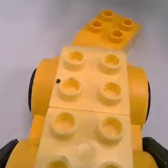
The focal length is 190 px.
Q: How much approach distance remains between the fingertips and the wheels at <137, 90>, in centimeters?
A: 0.7
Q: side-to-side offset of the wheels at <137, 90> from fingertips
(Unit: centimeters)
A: 2.6 right
